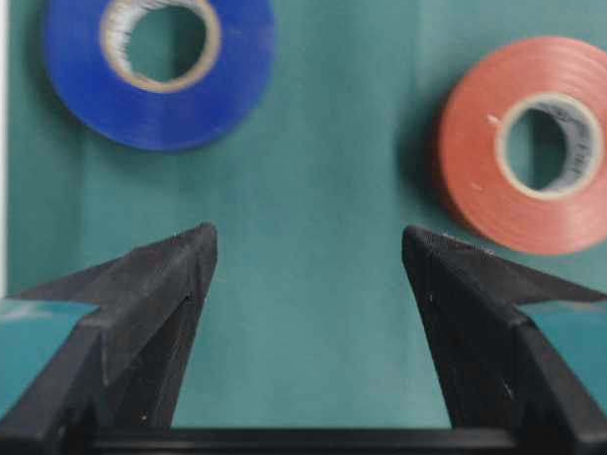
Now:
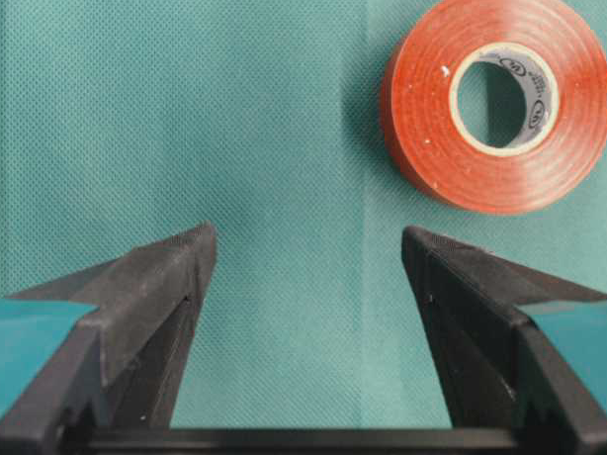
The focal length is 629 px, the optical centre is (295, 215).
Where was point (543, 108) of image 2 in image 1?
[587, 153]
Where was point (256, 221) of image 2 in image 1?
[312, 257]
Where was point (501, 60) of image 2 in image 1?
[547, 108]
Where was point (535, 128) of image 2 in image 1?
[579, 172]
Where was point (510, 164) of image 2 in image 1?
[554, 207]
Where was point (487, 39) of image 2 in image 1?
[534, 89]
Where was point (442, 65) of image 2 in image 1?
[489, 113]
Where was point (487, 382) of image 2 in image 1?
on the gripper
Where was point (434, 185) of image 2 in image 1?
[480, 226]
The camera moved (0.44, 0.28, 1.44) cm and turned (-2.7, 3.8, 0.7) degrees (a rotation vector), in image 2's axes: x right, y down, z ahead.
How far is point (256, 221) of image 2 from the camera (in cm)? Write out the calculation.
Same point in image 1: (312, 257)
Lens distortion: small
With the camera's turn undone = (312, 257) rotated by (2.7, -3.8, -0.7) degrees = (271, 227)
Parallax in x = 271 - 256 = 15 px
Pixels from centre = 271 - 295 = -24 px
Depth = (focal length × move right - pixels from centre × move ahead) / parallax = (629 × 0.44 - (-24) × 1.44) / 15 = (276.76 - (-34.56)) / 15 = 311.32 / 15 = 20.8 cm
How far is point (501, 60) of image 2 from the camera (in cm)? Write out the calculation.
Same point in image 1: (547, 108)
Lens distortion: small
With the camera's turn undone = (547, 108) rotated by (2.7, -3.8, -0.7) degrees = (500, 77)
Parallax in y = 77 - 60 = 17 px
Pixels from centre = 77 - 215 = -138 px
Depth = (focal length × move down - pixels from centre × move ahead) / parallax = (629 × 0.28 - (-138) × 1.44) / 17 = (176.12 - (-198.72)) / 17 = 374.84 / 17 = 22.0 cm
